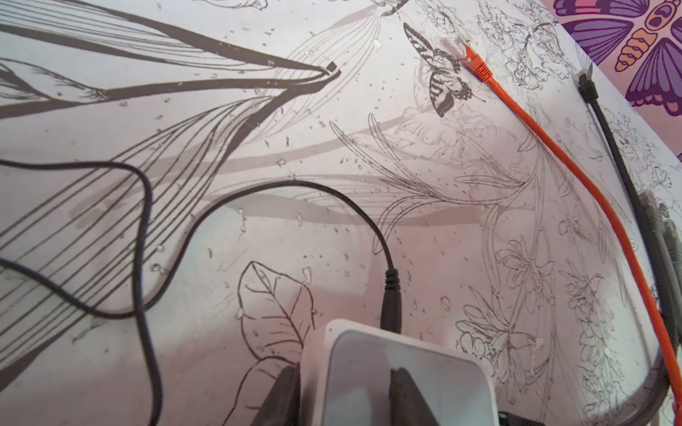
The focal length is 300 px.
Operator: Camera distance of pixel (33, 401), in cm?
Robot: The depth is 8.1 centimeters.
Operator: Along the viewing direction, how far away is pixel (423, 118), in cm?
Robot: I'd say 20.6 centimeters.
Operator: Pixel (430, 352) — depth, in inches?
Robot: Depth: 4.2 inches.
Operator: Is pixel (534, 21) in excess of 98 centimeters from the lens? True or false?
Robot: False.
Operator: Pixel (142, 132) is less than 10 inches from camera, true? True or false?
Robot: True.
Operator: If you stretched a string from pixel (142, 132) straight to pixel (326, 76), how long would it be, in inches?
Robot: 4.1 inches or so.
